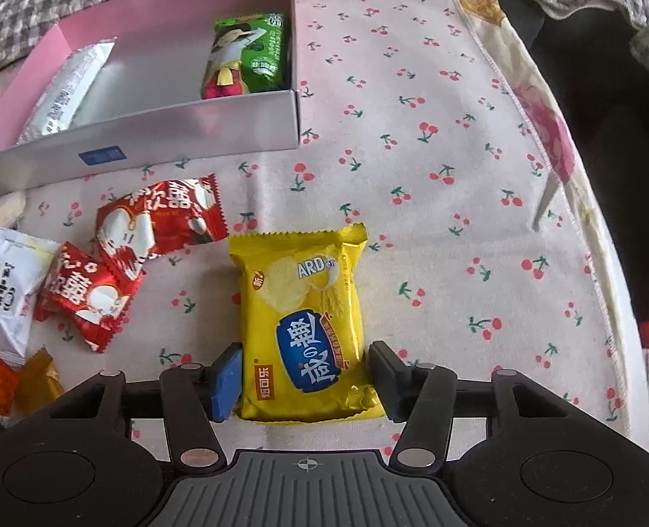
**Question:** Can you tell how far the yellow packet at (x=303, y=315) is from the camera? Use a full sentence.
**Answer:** The distance between the camera and the yellow packet at (x=303, y=315) comes out to 133 millimeters.

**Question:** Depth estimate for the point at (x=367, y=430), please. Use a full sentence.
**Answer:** The point at (x=367, y=430) sits 150 millimeters from the camera.

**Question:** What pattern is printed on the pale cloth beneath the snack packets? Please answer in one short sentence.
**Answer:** The cloth is printed with small red cherries and green leaves.

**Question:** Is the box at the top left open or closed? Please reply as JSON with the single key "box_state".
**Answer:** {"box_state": "open"}

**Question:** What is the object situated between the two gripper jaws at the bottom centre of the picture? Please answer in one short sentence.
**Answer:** It is a sealed yellow snack packet with a blue label on its front.

